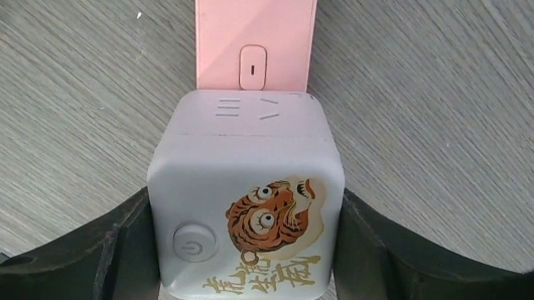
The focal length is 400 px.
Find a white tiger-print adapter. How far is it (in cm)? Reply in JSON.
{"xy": [247, 174], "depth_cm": 11.0}
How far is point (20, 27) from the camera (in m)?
0.171
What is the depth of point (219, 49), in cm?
14.8
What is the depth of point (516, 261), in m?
0.236
